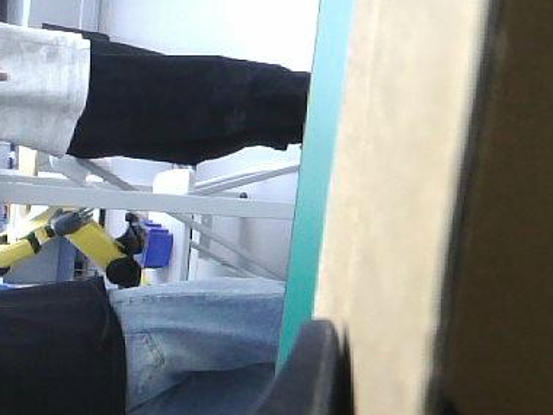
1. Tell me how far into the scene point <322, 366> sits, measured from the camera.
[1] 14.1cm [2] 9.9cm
2
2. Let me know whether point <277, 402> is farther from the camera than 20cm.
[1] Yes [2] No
2
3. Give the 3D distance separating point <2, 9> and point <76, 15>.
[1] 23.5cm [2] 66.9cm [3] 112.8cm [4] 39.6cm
4
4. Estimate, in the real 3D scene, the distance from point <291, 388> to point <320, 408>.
0.7cm
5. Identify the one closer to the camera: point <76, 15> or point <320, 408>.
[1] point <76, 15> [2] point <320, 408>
2
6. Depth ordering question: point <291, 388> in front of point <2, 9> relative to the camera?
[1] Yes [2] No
1
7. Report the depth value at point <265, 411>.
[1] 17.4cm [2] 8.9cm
2
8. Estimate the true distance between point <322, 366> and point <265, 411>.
1.3cm
